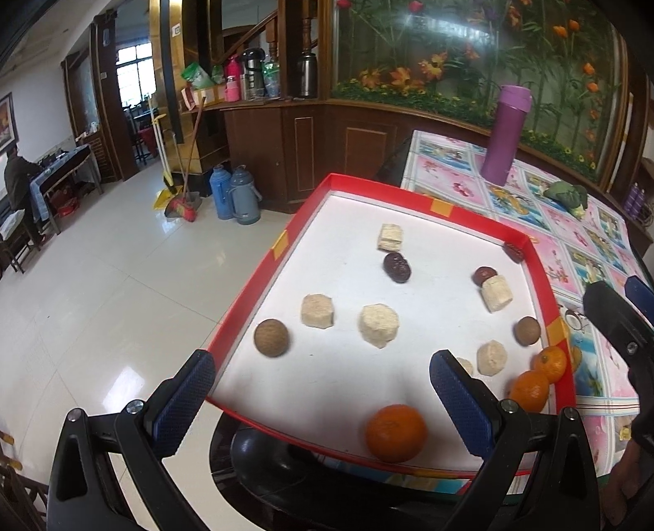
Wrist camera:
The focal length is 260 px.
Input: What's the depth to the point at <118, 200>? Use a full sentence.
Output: Seen from the camera, the point at <118, 200> lies at a depth of 6.7 ft.
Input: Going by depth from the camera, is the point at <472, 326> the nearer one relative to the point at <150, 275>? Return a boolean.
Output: True
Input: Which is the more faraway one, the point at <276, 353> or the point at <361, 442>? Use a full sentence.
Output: Of the point at <276, 353> and the point at <361, 442>, the one with the larger depth is the point at <276, 353>.
